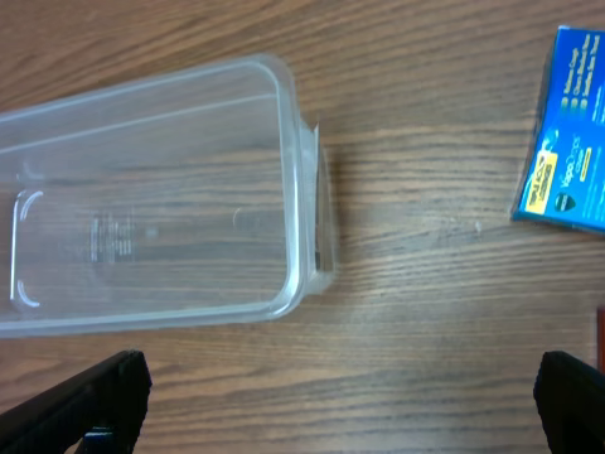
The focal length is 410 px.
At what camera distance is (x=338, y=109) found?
29.9 cm

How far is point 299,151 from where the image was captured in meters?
0.20

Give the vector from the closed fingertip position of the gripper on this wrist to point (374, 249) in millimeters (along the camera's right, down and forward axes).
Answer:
(42, -19, 183)

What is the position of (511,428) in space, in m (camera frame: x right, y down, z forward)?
(0.126, 0.121, 0.236)

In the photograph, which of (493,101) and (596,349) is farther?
(493,101)

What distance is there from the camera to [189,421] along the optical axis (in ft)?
1.01

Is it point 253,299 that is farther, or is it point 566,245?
point 253,299

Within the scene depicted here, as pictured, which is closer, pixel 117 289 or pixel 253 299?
pixel 253 299

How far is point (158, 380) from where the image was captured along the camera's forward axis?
322 millimetres

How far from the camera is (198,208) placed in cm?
32.9

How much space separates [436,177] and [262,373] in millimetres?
183

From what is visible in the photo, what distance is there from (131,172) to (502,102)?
29.3 centimetres

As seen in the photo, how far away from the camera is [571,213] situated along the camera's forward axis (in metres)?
0.21

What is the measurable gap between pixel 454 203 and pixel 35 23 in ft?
1.42

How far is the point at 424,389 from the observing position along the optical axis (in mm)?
256

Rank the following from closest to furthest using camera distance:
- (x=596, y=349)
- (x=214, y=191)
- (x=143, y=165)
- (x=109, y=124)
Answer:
1. (x=596, y=349)
2. (x=109, y=124)
3. (x=214, y=191)
4. (x=143, y=165)

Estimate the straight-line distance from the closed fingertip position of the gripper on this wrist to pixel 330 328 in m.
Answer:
0.19

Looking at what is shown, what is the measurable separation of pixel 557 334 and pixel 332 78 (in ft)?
0.76

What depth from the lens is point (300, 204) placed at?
19.7cm

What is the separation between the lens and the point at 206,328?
31.4cm

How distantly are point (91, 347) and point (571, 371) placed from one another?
35.8cm

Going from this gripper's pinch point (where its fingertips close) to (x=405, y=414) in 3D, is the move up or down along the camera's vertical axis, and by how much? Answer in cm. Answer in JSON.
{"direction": "down", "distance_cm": 8.6}

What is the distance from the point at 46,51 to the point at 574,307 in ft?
1.62

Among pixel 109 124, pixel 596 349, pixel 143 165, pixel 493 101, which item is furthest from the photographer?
pixel 143 165

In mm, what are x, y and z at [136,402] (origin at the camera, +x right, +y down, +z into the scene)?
(-37, 40, 96)

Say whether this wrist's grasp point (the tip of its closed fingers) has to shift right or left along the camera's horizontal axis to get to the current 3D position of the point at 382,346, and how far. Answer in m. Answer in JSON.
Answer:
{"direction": "right", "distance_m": 0.046}

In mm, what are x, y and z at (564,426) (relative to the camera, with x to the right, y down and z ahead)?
(53, 41, 79)
